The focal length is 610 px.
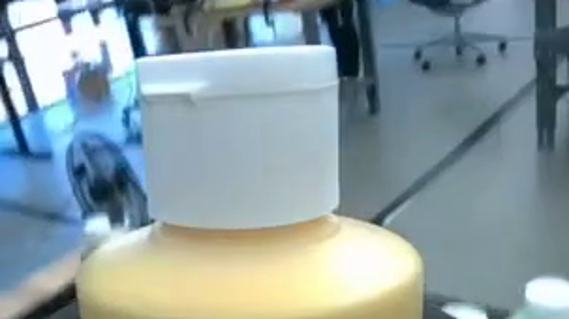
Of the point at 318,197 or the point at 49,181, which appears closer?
the point at 318,197

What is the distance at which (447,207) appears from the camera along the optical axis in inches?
108.08

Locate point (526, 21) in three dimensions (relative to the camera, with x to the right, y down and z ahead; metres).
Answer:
(1.866, -1.064, 5.202)

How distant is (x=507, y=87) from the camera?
4.099 m

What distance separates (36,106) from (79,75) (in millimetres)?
450

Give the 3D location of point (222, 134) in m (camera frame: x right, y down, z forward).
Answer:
(-0.007, -0.003, 0.072)

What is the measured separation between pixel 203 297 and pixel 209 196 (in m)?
0.012

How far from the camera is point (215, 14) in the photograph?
3.801 meters

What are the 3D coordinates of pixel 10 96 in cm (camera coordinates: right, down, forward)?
(-220.1, -51.3, 471.1)

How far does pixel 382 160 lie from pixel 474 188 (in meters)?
0.614

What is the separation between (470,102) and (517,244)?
5.755 feet

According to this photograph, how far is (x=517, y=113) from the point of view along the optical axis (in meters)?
3.662

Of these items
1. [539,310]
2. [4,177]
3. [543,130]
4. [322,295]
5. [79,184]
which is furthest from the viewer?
[4,177]

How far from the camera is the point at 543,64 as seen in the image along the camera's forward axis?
2.964 m

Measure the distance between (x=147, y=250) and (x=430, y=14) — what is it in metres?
5.413

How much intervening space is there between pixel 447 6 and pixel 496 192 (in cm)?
238.6

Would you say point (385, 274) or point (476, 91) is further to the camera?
point (476, 91)

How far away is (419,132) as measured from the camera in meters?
3.660

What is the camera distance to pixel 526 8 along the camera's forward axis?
5.287 m

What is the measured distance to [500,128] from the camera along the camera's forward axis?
3.499 metres

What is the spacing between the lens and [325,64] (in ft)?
0.250

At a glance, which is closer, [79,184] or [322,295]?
[322,295]

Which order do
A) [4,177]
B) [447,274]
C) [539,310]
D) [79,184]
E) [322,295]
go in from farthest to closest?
1. [4,177]
2. [79,184]
3. [447,274]
4. [539,310]
5. [322,295]
